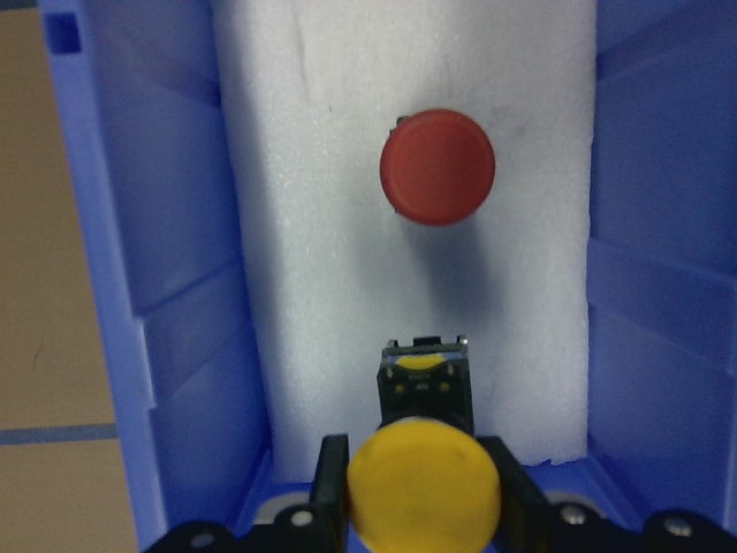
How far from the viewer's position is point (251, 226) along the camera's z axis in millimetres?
256

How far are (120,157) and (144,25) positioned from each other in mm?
52

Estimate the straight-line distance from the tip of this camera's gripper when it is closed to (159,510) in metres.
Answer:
0.083

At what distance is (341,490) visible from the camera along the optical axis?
12.7cm

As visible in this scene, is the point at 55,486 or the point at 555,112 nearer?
the point at 555,112

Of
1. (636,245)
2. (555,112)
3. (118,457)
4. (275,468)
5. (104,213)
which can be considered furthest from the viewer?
(118,457)

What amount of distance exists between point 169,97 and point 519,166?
0.154m

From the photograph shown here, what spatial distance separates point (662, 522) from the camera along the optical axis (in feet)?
0.345

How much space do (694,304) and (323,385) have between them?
16.8cm

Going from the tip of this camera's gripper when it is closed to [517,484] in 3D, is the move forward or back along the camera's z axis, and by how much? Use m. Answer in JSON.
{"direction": "back", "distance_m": 0.037}

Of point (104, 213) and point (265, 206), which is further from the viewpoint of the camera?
point (265, 206)

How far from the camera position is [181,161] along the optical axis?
200 mm

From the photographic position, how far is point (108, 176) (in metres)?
0.150

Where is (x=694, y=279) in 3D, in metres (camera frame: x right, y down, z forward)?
(0.107, 0.000, 0.177)

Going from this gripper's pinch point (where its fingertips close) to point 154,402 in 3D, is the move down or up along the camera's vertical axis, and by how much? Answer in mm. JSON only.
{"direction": "up", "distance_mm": 19}

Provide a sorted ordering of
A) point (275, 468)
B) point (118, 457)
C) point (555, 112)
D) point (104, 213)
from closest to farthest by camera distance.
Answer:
point (104, 213), point (555, 112), point (275, 468), point (118, 457)

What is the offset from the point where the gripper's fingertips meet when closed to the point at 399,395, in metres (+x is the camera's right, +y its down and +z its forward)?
(-0.004, -0.020, 0.011)

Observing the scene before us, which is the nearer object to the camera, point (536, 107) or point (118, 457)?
point (536, 107)

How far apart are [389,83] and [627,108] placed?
4.00 inches

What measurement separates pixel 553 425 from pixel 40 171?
0.985ft

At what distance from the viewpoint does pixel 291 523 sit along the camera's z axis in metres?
0.108

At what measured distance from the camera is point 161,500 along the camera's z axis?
0.171 m

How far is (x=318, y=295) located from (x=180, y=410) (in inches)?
3.71

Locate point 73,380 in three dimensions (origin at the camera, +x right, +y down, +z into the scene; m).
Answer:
(-0.171, 0.058, 0.305)

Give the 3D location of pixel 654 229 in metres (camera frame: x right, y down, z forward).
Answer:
(0.107, -0.018, 0.202)

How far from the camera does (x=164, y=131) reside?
0.186m

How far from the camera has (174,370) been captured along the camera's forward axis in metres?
0.179
